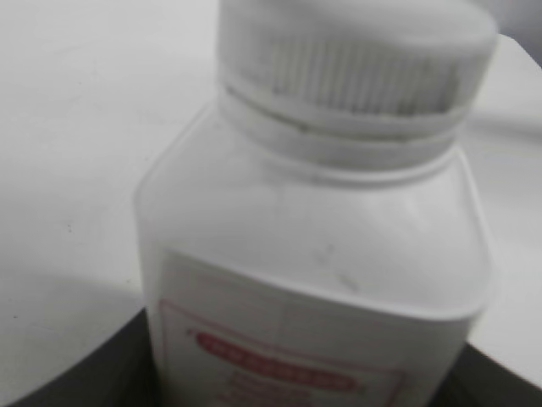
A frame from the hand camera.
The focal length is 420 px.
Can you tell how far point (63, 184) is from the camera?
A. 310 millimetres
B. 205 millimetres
B.
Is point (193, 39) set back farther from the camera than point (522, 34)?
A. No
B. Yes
A.
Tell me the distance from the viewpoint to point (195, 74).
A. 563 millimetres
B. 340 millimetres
B.
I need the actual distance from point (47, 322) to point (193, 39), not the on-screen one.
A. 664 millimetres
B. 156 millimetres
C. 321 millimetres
C.
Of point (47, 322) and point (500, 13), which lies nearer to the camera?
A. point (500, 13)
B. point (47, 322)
B.
